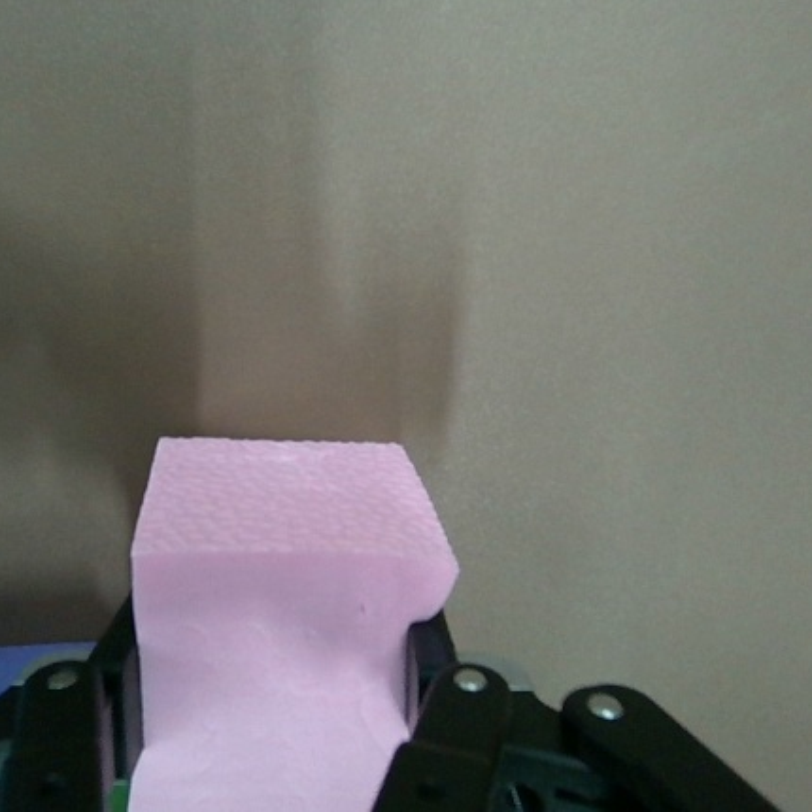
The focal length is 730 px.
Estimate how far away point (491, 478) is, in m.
0.188
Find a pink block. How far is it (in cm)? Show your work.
Position in the image: (289, 561)
Edges: (136, 624), (406, 626)
Size in the image = sqrt((406 - 136)^2 + (626 - 624)^2) = 270 px
Physical size: about 4.8 cm
Depth = focal length * physical size / size in the image = 730 * 4.8 / 270 = 13.0 cm
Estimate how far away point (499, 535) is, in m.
0.192
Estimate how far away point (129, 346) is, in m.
0.176
